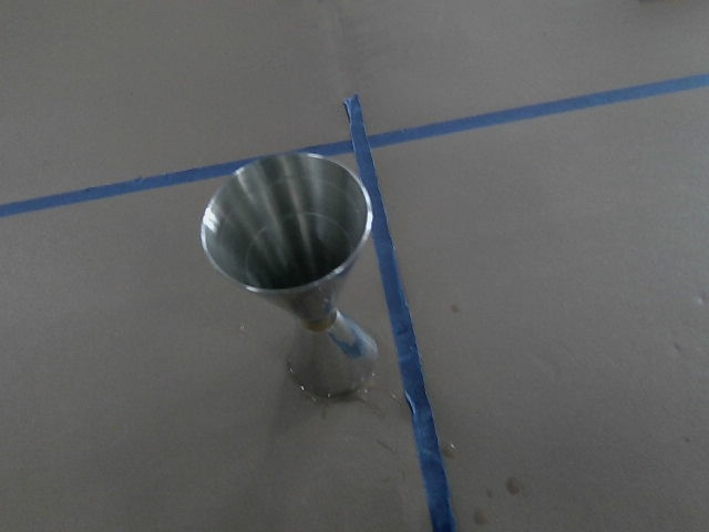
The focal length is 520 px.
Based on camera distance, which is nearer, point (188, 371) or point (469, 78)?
point (188, 371)

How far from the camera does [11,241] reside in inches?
11.73

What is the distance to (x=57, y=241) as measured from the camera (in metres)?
0.294

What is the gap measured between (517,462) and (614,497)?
0.128ft

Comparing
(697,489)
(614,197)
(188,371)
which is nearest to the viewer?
(697,489)

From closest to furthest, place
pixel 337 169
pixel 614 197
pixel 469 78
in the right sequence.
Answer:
pixel 337 169, pixel 614 197, pixel 469 78

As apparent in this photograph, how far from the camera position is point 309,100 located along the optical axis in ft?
1.080

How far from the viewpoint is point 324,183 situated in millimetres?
159

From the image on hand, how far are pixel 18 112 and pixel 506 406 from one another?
1.187 feet

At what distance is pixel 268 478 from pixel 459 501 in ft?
0.267

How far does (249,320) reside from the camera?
25.9cm

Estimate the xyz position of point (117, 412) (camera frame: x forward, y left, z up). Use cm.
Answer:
(24.3, 11.2, -6.8)

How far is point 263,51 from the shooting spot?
0.356 meters

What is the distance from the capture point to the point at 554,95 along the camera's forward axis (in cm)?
31.2

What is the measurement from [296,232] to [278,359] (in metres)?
0.094

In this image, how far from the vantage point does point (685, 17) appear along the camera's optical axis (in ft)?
1.098

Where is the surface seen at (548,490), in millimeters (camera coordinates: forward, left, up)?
(211, -80, -91)

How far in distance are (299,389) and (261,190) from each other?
113 millimetres

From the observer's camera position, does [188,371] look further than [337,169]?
Yes

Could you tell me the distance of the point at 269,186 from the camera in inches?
6.35

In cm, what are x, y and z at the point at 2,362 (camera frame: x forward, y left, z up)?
(26.1, 17.9, -4.8)

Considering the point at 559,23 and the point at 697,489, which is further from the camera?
the point at 559,23

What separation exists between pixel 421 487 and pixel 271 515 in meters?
0.064
